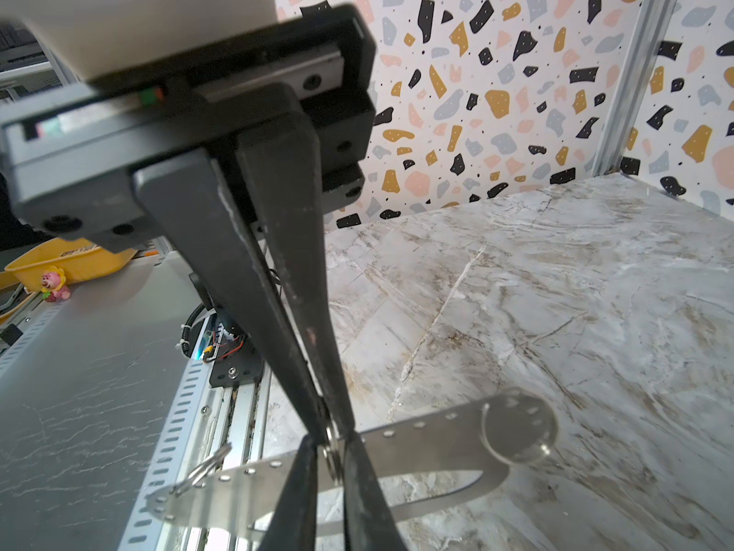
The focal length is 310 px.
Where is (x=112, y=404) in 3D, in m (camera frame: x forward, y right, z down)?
(0.379, -0.344, 0.162)

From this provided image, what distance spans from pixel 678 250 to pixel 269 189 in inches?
25.04

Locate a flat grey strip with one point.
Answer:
(422, 441)

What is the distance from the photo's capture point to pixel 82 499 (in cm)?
29.4

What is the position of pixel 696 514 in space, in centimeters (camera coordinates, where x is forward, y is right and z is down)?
(26.7, 24.8, 16.9)

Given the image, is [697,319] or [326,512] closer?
[326,512]

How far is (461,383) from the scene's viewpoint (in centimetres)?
36.5

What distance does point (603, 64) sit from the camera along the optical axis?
0.646 m

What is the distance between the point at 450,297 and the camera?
47.4cm

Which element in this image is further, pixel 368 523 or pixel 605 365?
pixel 605 365

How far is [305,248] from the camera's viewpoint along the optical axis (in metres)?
0.076

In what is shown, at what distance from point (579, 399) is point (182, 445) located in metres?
0.430

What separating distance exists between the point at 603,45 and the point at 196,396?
0.891 metres

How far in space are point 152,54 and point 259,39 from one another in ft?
0.087

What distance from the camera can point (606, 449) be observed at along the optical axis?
0.306 metres

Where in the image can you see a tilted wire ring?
(207, 468)

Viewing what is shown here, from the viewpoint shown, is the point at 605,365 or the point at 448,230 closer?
the point at 605,365

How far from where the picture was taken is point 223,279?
0.232 feet

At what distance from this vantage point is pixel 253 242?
0.074 m
